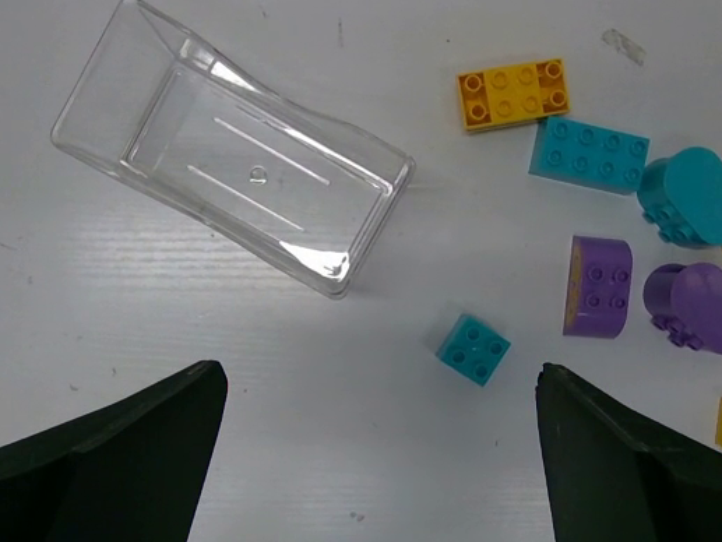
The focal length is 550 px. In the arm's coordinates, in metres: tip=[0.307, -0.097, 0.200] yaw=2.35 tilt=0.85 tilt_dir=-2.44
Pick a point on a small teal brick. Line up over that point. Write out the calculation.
Small teal brick: at (474, 347)
Where the gripper would land: (354, 332)
Error right in the picture ≈ 0.070 m
Error up in the picture ≈ -0.007 m
Picture right, in the arm's axes = (cos(yaw), sin(yaw)) = (cos(2.35), sin(2.35)) = (-0.703, 0.711)
Picture up, in the arm's axes = (-sin(yaw), cos(yaw)) = (-0.711, -0.703)
Move = error right * picture right + error up * picture up = 0.070 * (-0.703, 0.711) + (-0.007) * (-0.711, -0.703) = (-0.044, 0.055) m
New position = tip + move = (0.307, -0.097) + (-0.044, 0.055) = (0.263, -0.042) m
Length of the move = sqrt((-0.044)^2 + 0.055^2) = 0.070 m
Lined up before moving (within 0.02 m)? 0.070 >= 0.02, so no
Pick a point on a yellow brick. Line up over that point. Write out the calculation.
Yellow brick: at (513, 92)
Where the gripper would land: (354, 332)
Error right in the picture ≈ 0.090 m
Error up in the picture ≈ 0.139 m
Picture right, in the arm's axes = (cos(yaw), sin(yaw)) = (cos(2.35), sin(2.35)) = (-0.703, 0.711)
Picture up, in the arm's axes = (-sin(yaw), cos(yaw)) = (-0.711, -0.703)
Move = error right * picture right + error up * picture up = 0.090 * (-0.703, 0.711) + 0.139 * (-0.711, -0.703) = (-0.162, -0.034) m
New position = tip + move = (0.307, -0.097) + (-0.162, -0.034) = (0.145, -0.131) m
Length of the move = sqrt((-0.162)^2 + (-0.034)^2) = 0.166 m
Lined up before moving (within 0.02 m)? 0.166 >= 0.02, so no
